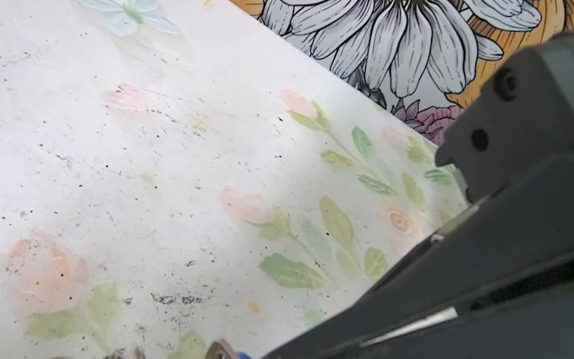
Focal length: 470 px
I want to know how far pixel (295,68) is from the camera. Approx. 57.9 cm.
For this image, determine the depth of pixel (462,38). Approx. 64.2 cm.
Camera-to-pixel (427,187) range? Approx. 53.5 cm.
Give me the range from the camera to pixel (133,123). Approx. 36.8 cm.
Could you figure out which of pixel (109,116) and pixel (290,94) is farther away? Pixel (290,94).
